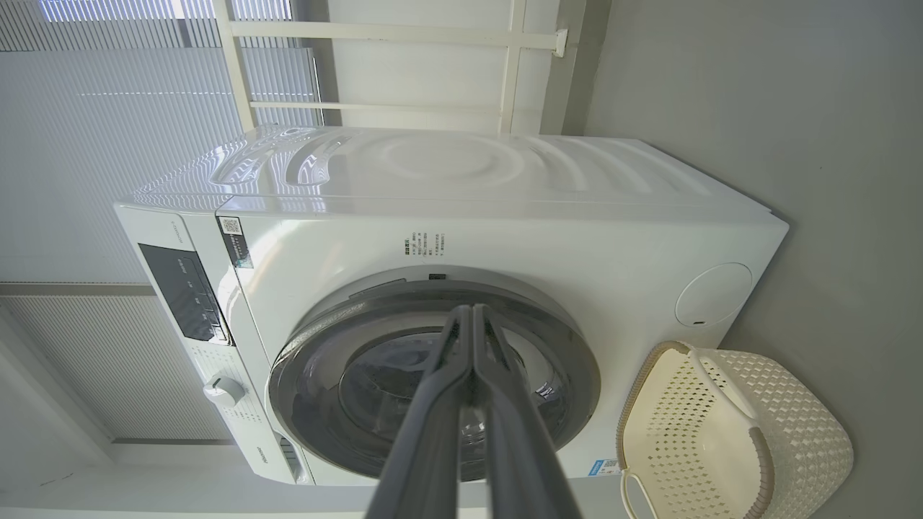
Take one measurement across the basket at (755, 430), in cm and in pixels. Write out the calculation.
Physical size ≈ 27.9 cm
Endpoints: (619, 430), (843, 430)
Size in the image = 843 - 619 = 224 px
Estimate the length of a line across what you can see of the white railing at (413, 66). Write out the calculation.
Physical size ≈ 75.6 cm
Endpoints: (227, 66), (518, 66)
Size in the image = 518 - 227 = 291 px
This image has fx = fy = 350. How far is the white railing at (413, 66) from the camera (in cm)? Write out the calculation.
Distance = focal length · physical size / size in the image = 350 · 75.6 / 291 = 90.9 cm
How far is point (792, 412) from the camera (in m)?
0.342
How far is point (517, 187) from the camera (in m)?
0.442
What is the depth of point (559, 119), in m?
1.013
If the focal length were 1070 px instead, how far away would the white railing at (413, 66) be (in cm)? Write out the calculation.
Distance = focal length · physical size / size in the image = 1070 · 75.6 / 291 = 278.0 cm
